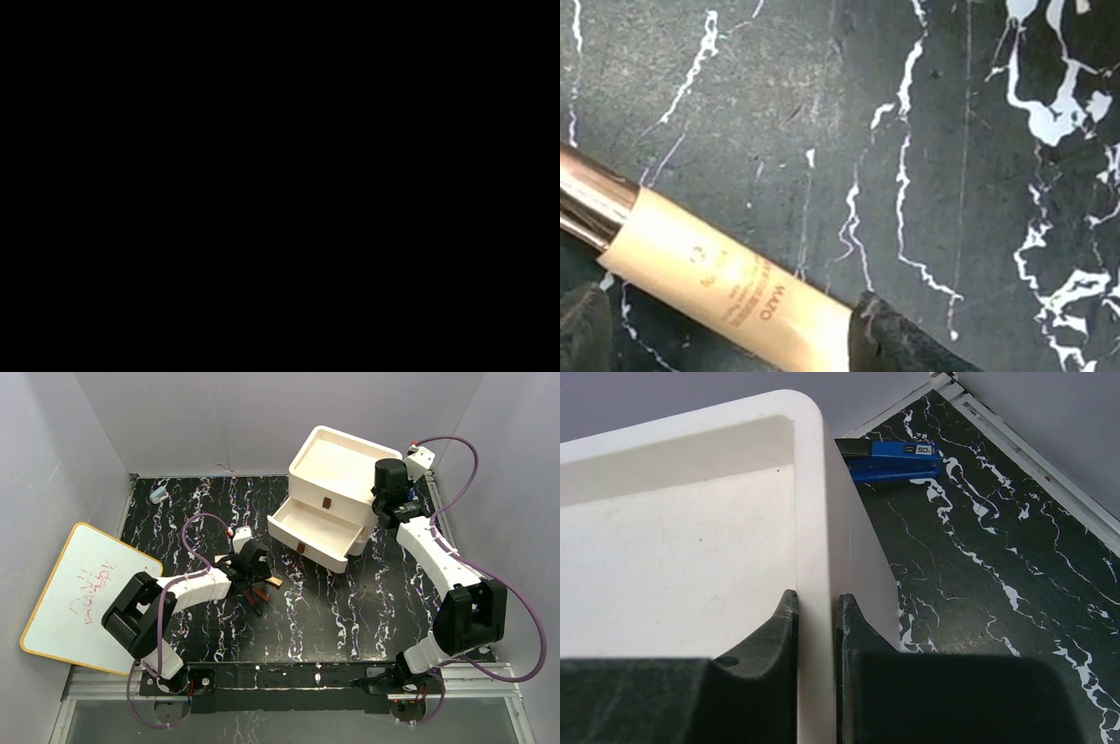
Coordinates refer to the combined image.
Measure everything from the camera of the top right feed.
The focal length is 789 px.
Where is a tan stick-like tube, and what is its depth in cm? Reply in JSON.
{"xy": [709, 282], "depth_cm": 16.9}
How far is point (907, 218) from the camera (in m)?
0.19
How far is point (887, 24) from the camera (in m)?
0.18
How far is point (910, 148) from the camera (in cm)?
19.0
